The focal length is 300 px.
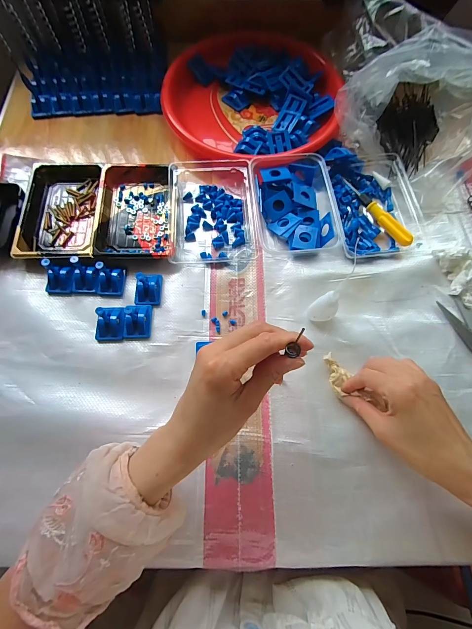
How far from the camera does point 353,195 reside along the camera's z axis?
45.6cm

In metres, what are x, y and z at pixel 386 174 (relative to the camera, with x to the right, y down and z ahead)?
(0.239, -0.223, 0.472)

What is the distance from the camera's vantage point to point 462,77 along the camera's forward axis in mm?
414

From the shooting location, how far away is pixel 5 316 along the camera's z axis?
0.396 metres

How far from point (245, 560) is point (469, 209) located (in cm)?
56.7

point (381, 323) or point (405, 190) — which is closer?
point (381, 323)

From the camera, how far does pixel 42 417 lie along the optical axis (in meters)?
0.345

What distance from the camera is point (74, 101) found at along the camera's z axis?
1.716ft

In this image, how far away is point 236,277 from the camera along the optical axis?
1.370 feet

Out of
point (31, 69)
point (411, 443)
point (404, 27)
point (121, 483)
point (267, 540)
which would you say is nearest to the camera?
point (121, 483)

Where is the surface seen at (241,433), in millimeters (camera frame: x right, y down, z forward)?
(7, 138, 344)

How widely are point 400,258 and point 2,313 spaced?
557 millimetres

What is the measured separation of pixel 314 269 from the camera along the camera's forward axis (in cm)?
42.2

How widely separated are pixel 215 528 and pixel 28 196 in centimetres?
50.9

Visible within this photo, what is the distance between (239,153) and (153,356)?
1.125 ft

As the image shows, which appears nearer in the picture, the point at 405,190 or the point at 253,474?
the point at 253,474

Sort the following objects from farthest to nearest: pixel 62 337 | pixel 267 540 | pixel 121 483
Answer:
pixel 62 337 → pixel 267 540 → pixel 121 483

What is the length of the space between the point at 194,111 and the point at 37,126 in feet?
0.896

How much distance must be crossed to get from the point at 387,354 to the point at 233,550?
28.5cm

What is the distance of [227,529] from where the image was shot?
1.023 ft

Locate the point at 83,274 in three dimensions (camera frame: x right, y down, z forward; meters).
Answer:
(-0.205, -0.054, 0.399)

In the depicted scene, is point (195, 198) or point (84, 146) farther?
point (84, 146)

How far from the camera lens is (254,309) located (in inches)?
15.71
